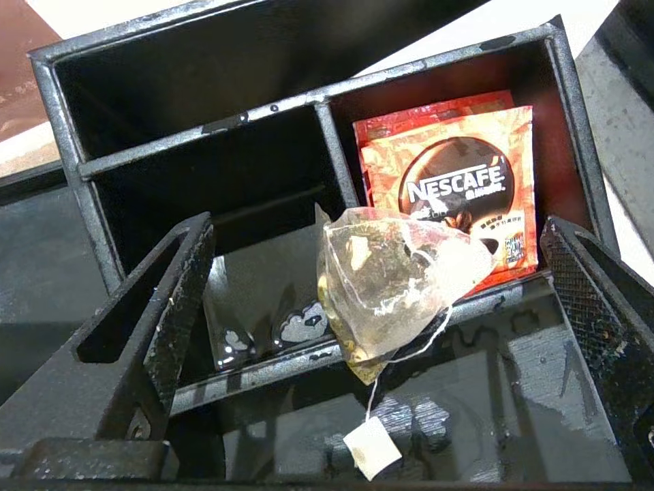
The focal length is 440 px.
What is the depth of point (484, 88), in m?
0.165
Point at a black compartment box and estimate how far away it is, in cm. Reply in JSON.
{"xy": [71, 129], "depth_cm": 13.6}
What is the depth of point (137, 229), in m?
0.157
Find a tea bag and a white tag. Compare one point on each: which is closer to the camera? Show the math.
Tea bag: pixel (390, 279), depth ~ 12.5 cm
White tag: pixel (374, 447), depth ~ 19.3 cm
Compare the depths: 12.5 < 19.3
Answer: tea bag
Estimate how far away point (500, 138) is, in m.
0.164
